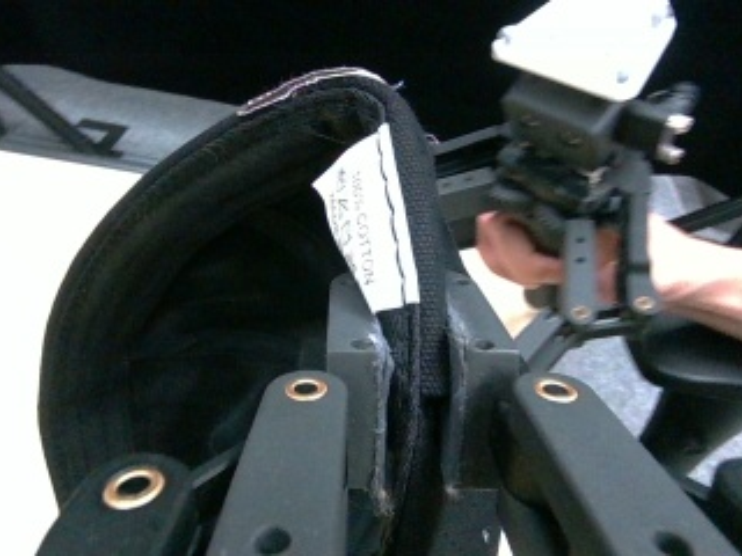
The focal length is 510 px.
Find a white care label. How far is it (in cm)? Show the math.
Pixel: (360, 188)
Edge pixels: (331, 227), (404, 213)
Apparent size = √((404 - 331)² + (227 - 213)²) = 74 px
Real size ≈ 1.4 cm
Distance = focal length × real size / apparent size = 510 × 1.4 / 74 = 9.6 cm
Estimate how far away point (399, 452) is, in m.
0.085
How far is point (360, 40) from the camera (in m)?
1.160
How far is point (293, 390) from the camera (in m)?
0.072
